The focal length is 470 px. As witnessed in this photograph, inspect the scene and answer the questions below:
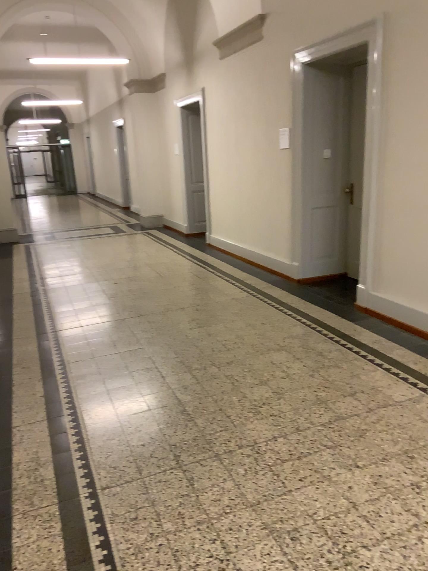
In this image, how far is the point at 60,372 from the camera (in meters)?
3.52

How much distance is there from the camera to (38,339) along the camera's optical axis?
4.20 m

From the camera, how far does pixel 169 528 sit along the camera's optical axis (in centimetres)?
201

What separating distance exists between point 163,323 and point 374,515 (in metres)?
2.71

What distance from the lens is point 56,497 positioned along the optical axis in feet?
7.30

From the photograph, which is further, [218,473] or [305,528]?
[218,473]

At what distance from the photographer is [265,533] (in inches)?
77.2

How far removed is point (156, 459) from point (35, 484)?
596 millimetres

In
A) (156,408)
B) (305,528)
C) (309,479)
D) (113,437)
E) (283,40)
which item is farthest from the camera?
(283,40)

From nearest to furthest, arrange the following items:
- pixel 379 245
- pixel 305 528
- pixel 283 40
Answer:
pixel 305 528 < pixel 379 245 < pixel 283 40

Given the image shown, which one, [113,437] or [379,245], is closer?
[113,437]

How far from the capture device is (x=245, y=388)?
317 cm

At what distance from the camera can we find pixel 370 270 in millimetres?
4258

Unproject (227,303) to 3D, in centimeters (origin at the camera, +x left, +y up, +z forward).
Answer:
(-15, -25, 482)

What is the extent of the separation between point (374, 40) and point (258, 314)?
2520mm

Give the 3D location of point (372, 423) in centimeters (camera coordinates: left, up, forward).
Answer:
(-91, -82, 269)

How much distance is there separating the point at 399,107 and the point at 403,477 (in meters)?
2.87

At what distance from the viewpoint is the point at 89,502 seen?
2180 millimetres

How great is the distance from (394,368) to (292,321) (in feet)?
3.71

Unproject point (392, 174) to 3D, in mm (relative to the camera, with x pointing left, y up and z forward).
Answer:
(-1514, 888, 3986)

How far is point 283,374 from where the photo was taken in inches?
131

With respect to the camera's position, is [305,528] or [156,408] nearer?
[305,528]

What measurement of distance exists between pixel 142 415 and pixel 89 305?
2295mm
